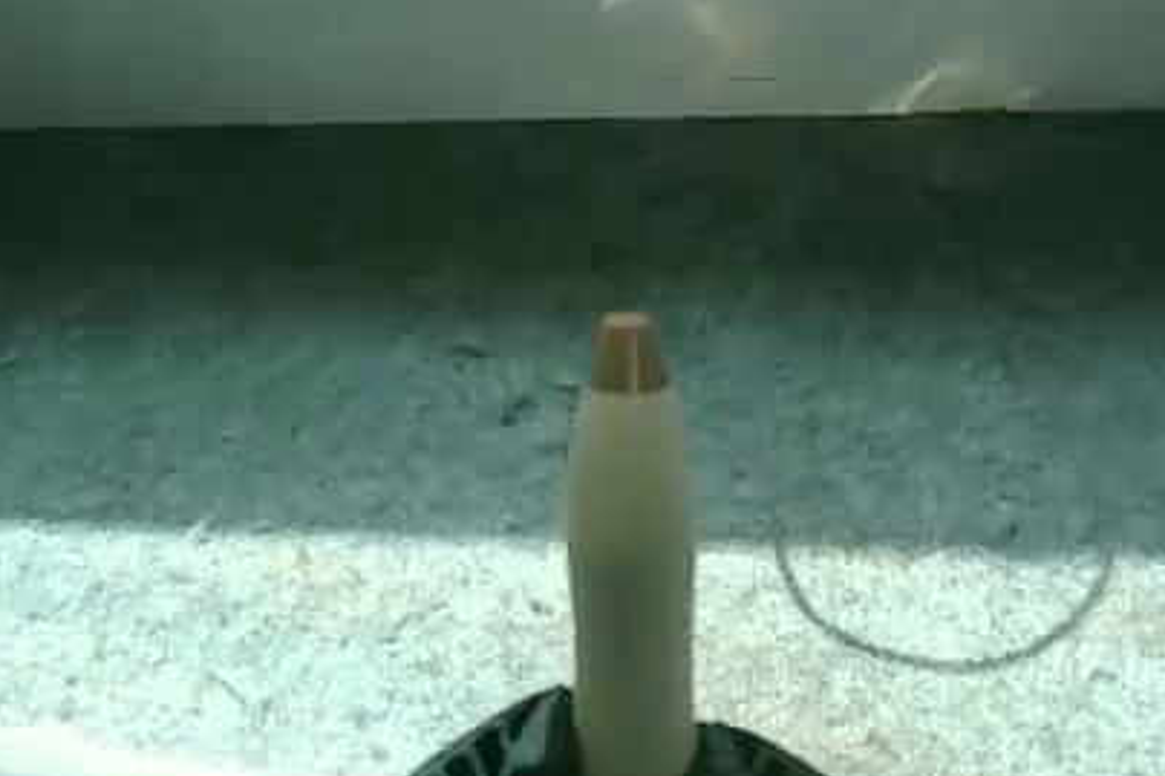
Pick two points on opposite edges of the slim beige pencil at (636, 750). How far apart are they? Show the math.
Real span ≈ 1.0 cm
Endpoints: (581, 751), (693, 749)
Span in pixels = √((693 - 581)² + (751 - 749)²) = 112 px
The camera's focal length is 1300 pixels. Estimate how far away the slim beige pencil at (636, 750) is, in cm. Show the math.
Distance from the camera = focal length × real span / span in pixels = 1300 × 1.0 / 112 = 11.6 cm
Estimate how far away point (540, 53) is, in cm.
44.9
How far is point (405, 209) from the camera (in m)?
0.448
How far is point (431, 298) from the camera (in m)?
0.420
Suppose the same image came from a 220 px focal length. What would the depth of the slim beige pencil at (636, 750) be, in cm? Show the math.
Distance from the camera = focal length × real span / span in pixels = 220 × 1.0 / 112 = 2.0 cm
